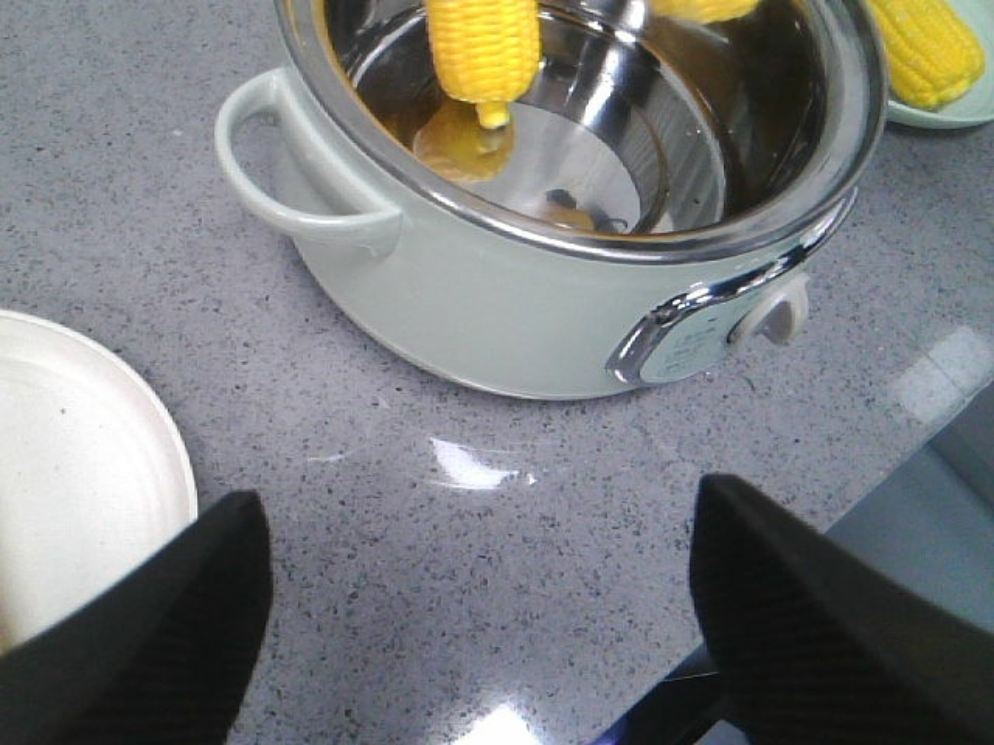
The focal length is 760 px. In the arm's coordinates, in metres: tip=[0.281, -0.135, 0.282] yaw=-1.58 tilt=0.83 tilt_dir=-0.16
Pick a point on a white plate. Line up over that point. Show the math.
White plate: pixel (78, 450)
Spot straight below the gripper: (381, 632)
Gap right in the picture ≈ -0.122 m
Gap up in the picture ≈ 0.067 m
Picture right, in the arm's axes = (cos(yaw), sin(yaw)) = (cos(-1.58), sin(-1.58)) = (-0.009, -1.000)
Picture up, in the arm's axes = (-sin(yaw), cos(yaw)) = (1.000, -0.009)
Move = gap right × picture right + gap up × picture up = -0.122 × (-0.009, -1.000) + 0.067 × (1.000, -0.009) = (0.068, 0.121) m
New position = tip + move = (0.281, -0.135) + (0.068, 0.121) = (0.349, -0.014) m
Length of the move = √(0.068² + 0.121²) = 0.139 m
Lined up before moving (within 0.02 m)? 0.139 ≥ 0.02, so no
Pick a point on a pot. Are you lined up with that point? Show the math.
Pot: pixel (466, 311)
Spot straight below the gripper: (381, 632)
Gap right in the picture ≈ 0.019 m
Gap up in the picture ≈ 0.103 m
Picture right, in the arm's axes = (cos(yaw), sin(yaw)) = (cos(-1.58), sin(-1.58)) = (-0.009, -1.000)
Picture up, in the arm's axes = (-sin(yaw), cos(yaw)) = (1.000, -0.009)
Move = gap right × picture right + gap up × picture up = 0.019 × (-0.009, -1.000) + 0.103 × (1.000, -0.009) = (0.103, -0.020) m
New position = tip + move = (0.281, -0.135) + (0.103, -0.020) = (0.384, -0.155) m
Length of the move = √(0.103² + (-0.020)²) = 0.105 m
Lined up (within 0.02 m)? 0.105 ≥ 0.02, so no
